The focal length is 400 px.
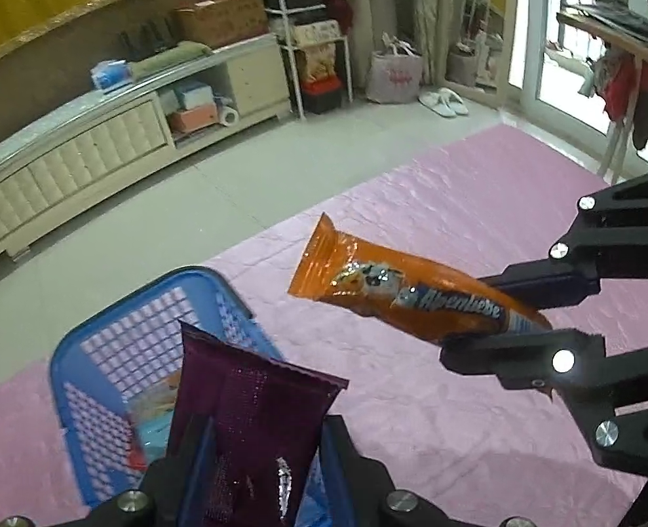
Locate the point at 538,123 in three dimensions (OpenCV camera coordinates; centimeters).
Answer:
(113.2, -75.4, 180.0)

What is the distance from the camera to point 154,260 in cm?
121.4

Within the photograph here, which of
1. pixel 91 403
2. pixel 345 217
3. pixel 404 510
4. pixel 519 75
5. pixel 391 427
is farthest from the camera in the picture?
pixel 519 75

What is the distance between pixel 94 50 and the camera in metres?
1.35

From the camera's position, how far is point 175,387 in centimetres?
34.7

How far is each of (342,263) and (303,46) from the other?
1.73 metres

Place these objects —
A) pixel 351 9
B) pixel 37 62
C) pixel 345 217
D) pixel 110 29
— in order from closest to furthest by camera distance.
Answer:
1. pixel 345 217
2. pixel 37 62
3. pixel 110 29
4. pixel 351 9

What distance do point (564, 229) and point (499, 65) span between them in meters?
1.60

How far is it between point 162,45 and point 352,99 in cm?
93.2

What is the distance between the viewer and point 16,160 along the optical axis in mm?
1095

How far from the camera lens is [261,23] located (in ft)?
4.97

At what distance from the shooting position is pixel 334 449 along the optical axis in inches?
3.88

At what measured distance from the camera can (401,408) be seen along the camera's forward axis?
378 millimetres

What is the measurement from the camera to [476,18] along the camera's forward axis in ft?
7.17

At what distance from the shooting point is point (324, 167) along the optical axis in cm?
150.5

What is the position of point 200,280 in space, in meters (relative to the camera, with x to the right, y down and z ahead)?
(-0.111, 0.015, 0.350)

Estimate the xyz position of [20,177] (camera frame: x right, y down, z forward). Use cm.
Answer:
(-108.0, -36.0, 114.2)

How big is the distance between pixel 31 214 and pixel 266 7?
51.24 inches

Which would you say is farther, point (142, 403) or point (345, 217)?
point (345, 217)

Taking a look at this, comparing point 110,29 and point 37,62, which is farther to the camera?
point 110,29

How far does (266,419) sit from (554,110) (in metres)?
2.17

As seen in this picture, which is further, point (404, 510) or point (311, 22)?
point (311, 22)

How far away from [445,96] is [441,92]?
0.142 ft
